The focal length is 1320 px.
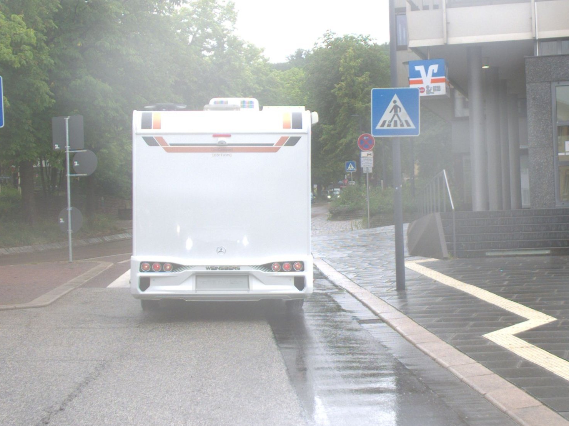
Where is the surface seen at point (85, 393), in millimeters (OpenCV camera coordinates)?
(-1575, 1423, 10424)

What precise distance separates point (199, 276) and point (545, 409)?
7167mm

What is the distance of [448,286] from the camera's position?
2018cm

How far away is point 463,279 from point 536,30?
56.0 ft

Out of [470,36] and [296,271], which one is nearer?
[296,271]

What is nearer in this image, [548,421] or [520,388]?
[548,421]

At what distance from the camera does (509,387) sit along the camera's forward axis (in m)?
10.4

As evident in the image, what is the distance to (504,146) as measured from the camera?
43.6 metres

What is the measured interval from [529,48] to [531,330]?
26.7 m

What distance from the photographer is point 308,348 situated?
1590 cm

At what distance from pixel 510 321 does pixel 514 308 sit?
141cm

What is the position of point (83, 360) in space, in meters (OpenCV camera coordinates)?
(-1.92, 1.40, 12.56)

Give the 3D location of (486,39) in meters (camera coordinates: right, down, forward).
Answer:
(5.74, -4.90, 37.42)

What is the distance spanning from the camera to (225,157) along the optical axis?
15863mm

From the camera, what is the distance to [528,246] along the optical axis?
1043 inches

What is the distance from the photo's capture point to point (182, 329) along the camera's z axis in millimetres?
15569

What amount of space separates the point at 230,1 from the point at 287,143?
58308 millimetres

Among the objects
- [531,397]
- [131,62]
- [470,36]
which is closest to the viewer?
[531,397]

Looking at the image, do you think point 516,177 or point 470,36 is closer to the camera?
point 470,36

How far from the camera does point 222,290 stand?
1582 centimetres

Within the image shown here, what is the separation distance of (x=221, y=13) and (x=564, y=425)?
63856 millimetres

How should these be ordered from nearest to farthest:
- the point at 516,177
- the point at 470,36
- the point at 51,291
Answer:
the point at 51,291 < the point at 470,36 < the point at 516,177

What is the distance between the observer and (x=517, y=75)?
4637cm
